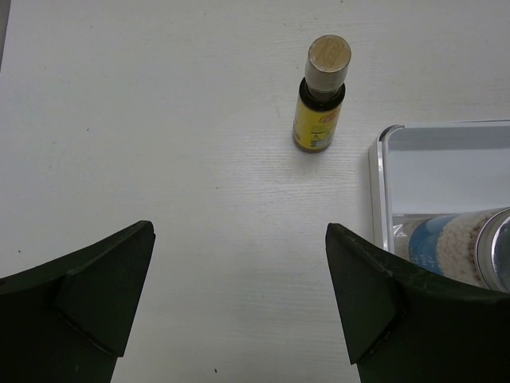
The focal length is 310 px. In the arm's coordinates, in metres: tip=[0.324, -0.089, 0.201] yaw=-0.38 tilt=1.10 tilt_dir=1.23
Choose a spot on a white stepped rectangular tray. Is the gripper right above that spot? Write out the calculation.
White stepped rectangular tray: at (440, 167)
Going straight down, the gripper lands at: (259, 248)
Error right in the picture ≈ 0.187 m
Error up in the picture ≈ 0.081 m
Picture right, in the arm's axes = (cos(yaw), sin(yaw)) = (cos(-0.38), sin(-0.38)) = (0.929, -0.371)
Picture up, in the arm's axes = (-sin(yaw), cos(yaw)) = (0.371, 0.929)
Move = error right × picture right + error up × picture up = 0.187 × (0.929, -0.371) + 0.081 × (0.371, 0.929) = (0.204, 0.006) m
Target = tip + move = (0.324, -0.089) + (0.204, 0.006) = (0.528, -0.083) m
Distance to move = √(0.204² + 0.006²) = 0.204 m
Lined up (within 0.02 m)? 0.204 ≥ 0.02, so no
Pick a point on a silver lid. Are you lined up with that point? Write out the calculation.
Silver lid: at (328, 60)
Going straight down, the gripper lands at: (259, 248)
Error right in the picture ≈ 0.053 m
Error up in the picture ≈ 0.113 m
Picture right, in the arm's axes = (cos(yaw), sin(yaw)) = (cos(-0.38), sin(-0.38)) = (0.929, -0.371)
Picture up, in the arm's axes = (-sin(yaw), cos(yaw)) = (0.371, 0.929)
Move = error right × picture right + error up × picture up = 0.053 × (0.929, -0.371) + 0.113 × (0.371, 0.929) = (0.091, 0.085) m
Target = tip + move = (0.324, -0.089) + (0.091, 0.085) = (0.415, -0.004) m
Distance to move = √(0.091² + 0.085²) = 0.125 m
Lined up (within 0.02 m)? 0.125 ≥ 0.02, so no
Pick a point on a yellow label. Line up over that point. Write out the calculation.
Yellow label: at (314, 127)
Going straight down, the gripper lands at: (259, 248)
Error right in the picture ≈ 0.053 m
Error up in the picture ≈ 0.102 m
Picture right, in the arm's axes = (cos(yaw), sin(yaw)) = (cos(-0.38), sin(-0.38)) = (0.929, -0.371)
Picture up, in the arm's axes = (-sin(yaw), cos(yaw)) = (0.371, 0.929)
Move = error right × picture right + error up × picture up = 0.053 × (0.929, -0.371) + 0.102 × (0.371, 0.929) = (0.087, 0.075) m
Target = tip + move = (0.324, -0.089) + (0.087, 0.075) = (0.411, -0.014) m
Distance to move = √(0.087² + 0.075²) = 0.115 m
Lined up before the move (within 0.02 m)? 0.115 ≥ 0.02, so no
